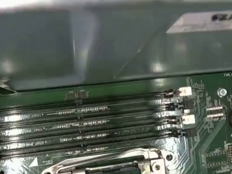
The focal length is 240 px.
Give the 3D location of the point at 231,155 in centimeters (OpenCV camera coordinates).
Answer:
(9.7, 5.8, 19.6)

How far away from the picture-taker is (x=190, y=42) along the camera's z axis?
4.07 inches

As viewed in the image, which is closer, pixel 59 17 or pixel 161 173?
pixel 59 17

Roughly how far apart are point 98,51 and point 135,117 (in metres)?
0.09

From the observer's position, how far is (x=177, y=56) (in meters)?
0.13

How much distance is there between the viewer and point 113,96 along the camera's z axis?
18.4 cm

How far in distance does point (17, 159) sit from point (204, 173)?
149mm

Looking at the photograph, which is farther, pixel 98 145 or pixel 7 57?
pixel 98 145

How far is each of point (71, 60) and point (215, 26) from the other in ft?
0.21

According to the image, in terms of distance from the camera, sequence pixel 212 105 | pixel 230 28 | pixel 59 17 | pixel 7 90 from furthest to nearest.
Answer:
pixel 212 105 → pixel 7 90 → pixel 230 28 → pixel 59 17

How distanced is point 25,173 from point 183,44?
14.1 centimetres

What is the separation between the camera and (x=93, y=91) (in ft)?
0.60

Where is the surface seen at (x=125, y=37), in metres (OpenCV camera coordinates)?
(0.003, -0.018, 0.090)

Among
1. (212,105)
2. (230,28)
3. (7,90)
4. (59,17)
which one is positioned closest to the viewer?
(59,17)

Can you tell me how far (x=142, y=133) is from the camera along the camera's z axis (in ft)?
0.60

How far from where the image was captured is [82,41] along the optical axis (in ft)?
0.30

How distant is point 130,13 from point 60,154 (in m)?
0.13

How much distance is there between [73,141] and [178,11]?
0.13 metres

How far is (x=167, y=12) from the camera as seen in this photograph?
7.1 centimetres

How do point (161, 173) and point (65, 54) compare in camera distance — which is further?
point (161, 173)

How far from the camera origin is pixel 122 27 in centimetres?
8.0

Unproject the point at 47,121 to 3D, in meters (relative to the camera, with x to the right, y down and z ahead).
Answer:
(-0.051, 0.026, 0.175)

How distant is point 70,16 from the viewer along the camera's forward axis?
7.0cm
